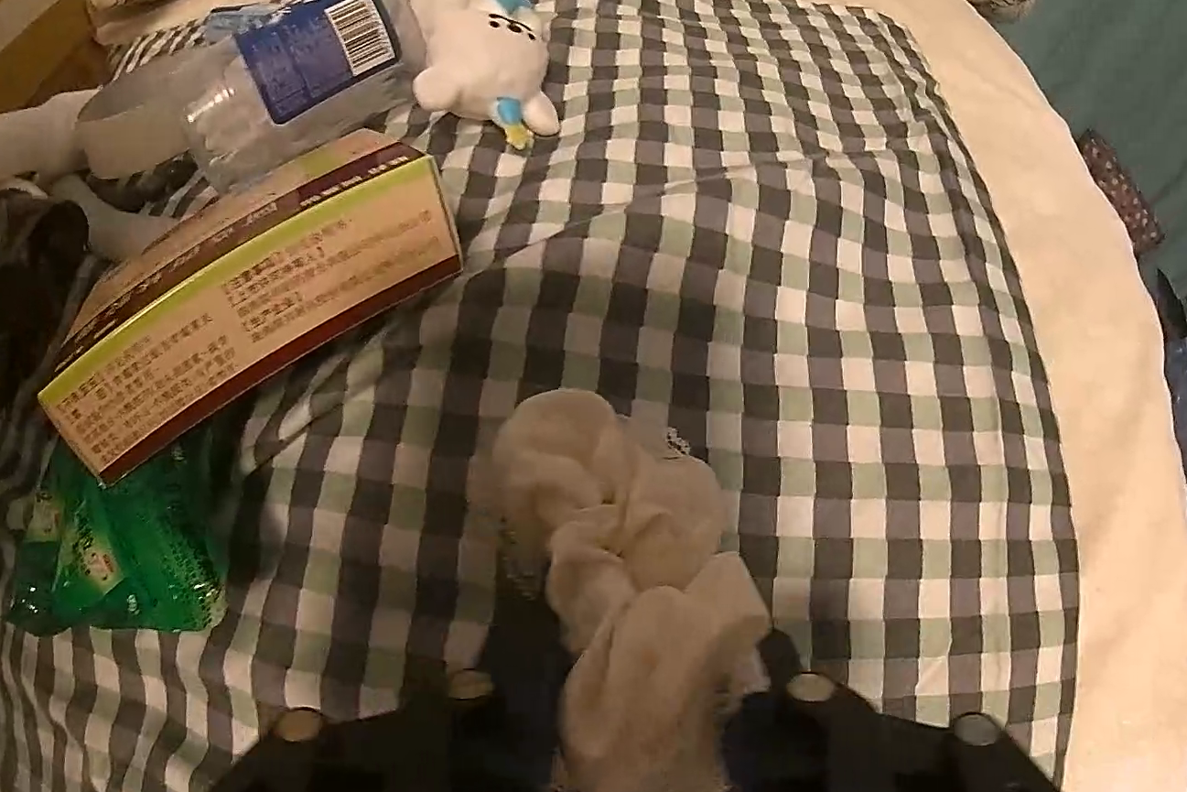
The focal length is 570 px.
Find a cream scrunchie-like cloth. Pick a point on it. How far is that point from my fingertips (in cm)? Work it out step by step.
Where the fingertips would meet: pixel (643, 589), depth ≈ 12.9 cm
Cream scrunchie-like cloth: pixel (662, 618), depth ≈ 9.0 cm
Forward = object depth - fingertip depth = 9.0 - 12.9 = -3.9 cm
Right of the fingertips ≈ 0.3 cm
Down from the fingertips ≈ -0.6 cm
Distance = sqrt(forward^2 + right^2 + down^2) = sqrt((-3.9)^2 + 0.3^2 + (-0.6)^2) = 4.0 cm
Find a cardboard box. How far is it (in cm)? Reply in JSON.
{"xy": [341, 233], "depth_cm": 10.0}
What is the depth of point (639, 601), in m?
0.092
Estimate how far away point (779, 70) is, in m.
0.192
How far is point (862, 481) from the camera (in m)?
0.137
